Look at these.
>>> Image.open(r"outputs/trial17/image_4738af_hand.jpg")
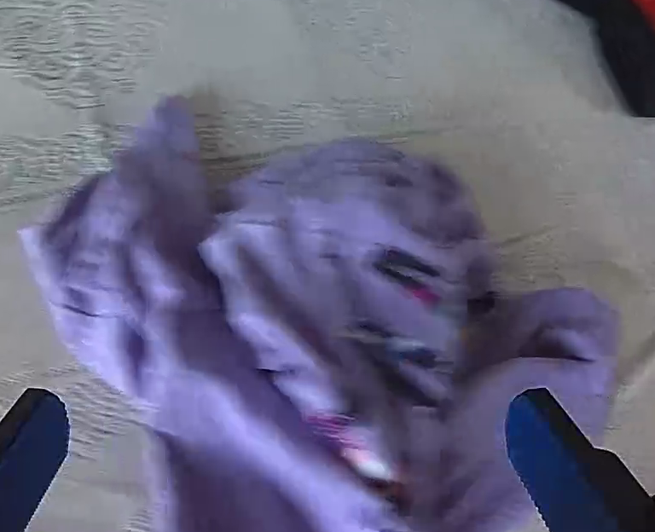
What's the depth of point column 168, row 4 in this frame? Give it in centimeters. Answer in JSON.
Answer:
{"result_cm": 31.3}
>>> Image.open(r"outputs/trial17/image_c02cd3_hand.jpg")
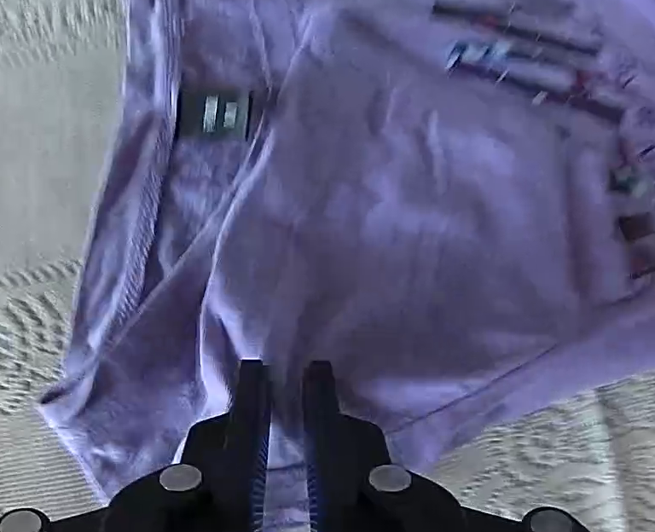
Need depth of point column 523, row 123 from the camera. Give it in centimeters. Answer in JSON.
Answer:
{"result_cm": 19.6}
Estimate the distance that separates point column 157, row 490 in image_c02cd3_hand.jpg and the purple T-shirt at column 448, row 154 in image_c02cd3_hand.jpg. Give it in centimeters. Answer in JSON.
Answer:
{"result_cm": 14.9}
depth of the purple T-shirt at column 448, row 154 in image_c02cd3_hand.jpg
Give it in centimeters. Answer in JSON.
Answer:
{"result_cm": 18.3}
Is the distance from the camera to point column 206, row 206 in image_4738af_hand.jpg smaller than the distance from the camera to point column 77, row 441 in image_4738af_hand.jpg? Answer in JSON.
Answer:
{"result": false}
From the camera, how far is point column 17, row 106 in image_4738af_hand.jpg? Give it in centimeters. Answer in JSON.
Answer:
{"result_cm": 24.7}
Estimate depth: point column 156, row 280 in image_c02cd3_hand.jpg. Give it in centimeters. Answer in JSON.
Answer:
{"result_cm": 15.9}
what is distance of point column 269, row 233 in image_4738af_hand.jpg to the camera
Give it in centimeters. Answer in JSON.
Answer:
{"result_cm": 22.3}
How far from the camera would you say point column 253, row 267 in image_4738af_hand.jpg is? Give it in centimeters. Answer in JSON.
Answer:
{"result_cm": 21.8}
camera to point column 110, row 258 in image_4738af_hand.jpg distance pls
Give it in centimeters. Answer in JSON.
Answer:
{"result_cm": 22.3}
